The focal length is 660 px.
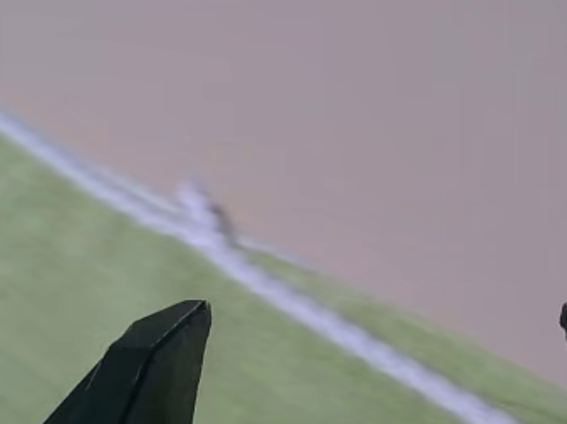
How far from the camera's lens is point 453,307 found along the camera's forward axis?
0.738 feet

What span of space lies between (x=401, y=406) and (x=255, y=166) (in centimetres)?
12.0

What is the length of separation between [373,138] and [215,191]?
7.3 centimetres

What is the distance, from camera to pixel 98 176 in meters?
0.268

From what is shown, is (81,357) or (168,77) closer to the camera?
(81,357)

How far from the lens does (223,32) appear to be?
13.70 inches

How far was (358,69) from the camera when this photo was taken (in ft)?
1.065

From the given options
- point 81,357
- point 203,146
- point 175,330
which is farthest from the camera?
point 203,146

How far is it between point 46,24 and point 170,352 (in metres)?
0.293

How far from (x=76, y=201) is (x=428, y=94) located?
0.536ft

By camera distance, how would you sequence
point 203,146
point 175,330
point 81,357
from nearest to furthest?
point 175,330 → point 81,357 → point 203,146

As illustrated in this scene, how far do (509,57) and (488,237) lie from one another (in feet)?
0.411

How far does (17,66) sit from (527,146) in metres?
0.239

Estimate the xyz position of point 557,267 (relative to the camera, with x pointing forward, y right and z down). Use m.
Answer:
(0.237, 0.101, 0.021)

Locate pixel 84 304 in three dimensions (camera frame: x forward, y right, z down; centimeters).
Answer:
(22.1, -6.5, 3.1)

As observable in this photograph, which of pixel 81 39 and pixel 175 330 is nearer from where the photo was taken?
pixel 175 330

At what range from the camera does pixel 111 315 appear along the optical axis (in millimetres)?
217

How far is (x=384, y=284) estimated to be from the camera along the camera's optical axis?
0.232 meters

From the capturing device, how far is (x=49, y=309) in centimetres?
22.1

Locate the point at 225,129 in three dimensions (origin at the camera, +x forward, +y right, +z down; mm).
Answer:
(293, -24, -35)

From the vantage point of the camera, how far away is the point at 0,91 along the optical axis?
0.312m

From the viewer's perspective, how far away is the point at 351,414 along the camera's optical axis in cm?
19.4

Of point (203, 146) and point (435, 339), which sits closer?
point (435, 339)
